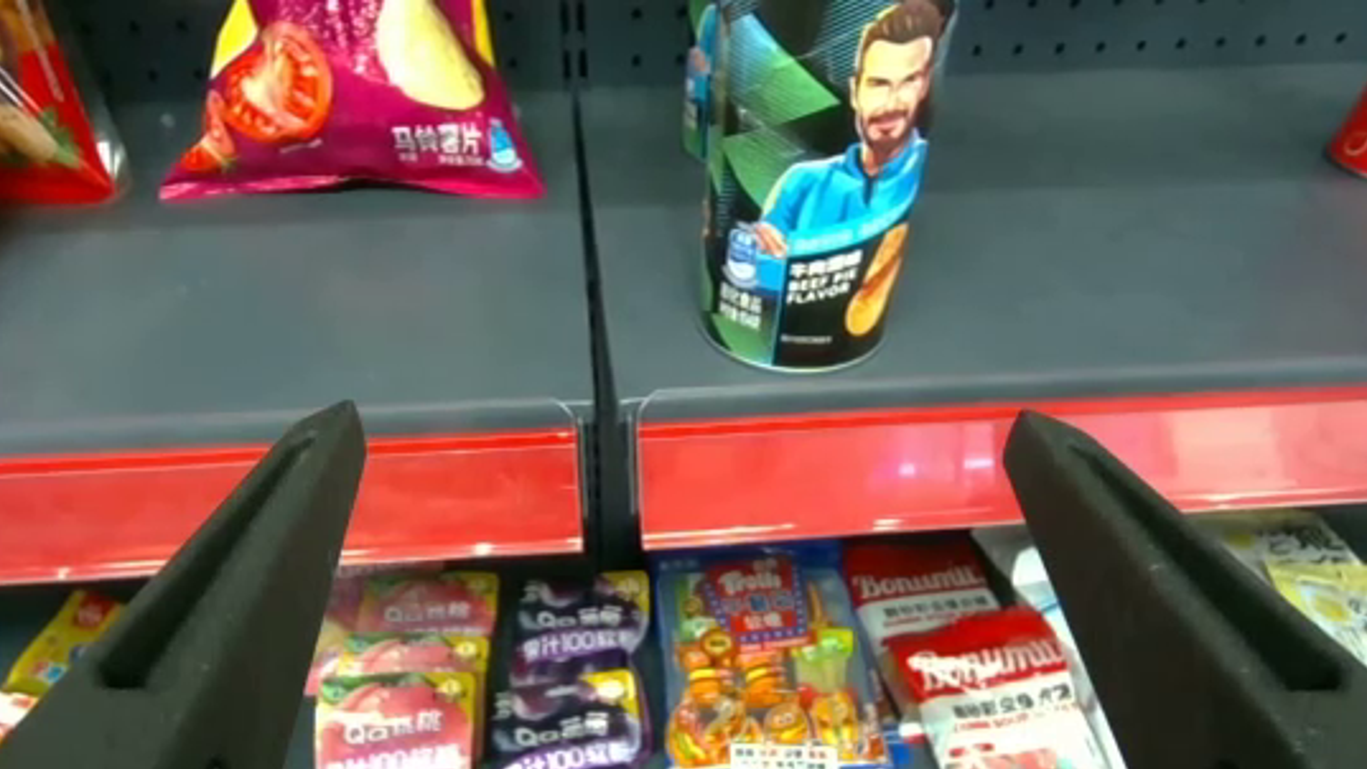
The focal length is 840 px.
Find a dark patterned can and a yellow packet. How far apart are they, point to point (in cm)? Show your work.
Dark patterned can: at (828, 62), depth ~ 20.9 cm
Yellow packet: at (36, 663), depth ~ 69.2 cm
Gap in the image plane ~ 60.9 cm
Depth gap = 69.2 - 20.9 = 48.3 cm
Distance = sqrt(gap in the image plane**2 + depth gap**2) = sqrt(60.9**2 + 48.3**2) = 77.7 cm
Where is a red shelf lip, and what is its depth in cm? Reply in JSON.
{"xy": [36, 518], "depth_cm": 25.7}
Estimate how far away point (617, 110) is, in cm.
44.7
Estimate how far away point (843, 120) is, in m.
0.22
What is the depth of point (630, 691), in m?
0.63
